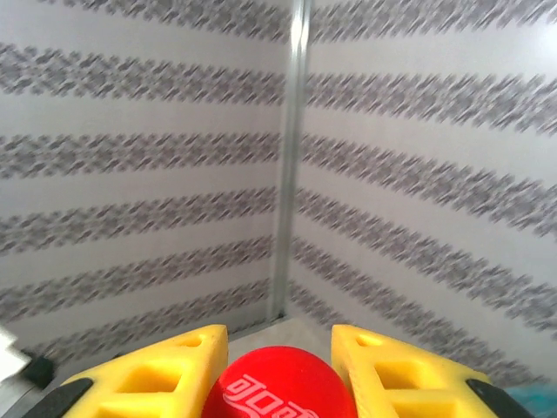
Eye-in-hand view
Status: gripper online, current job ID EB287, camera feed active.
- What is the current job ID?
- The current job ID is EB287.
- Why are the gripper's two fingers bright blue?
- The gripper's fingers are yellow, not blue.
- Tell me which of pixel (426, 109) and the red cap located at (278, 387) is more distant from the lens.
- Pixel (426, 109)
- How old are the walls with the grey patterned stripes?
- I can't tell how old the walls are from the photo.
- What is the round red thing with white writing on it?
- A red cap or lid
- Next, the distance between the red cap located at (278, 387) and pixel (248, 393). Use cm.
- About 0.7 centimetres
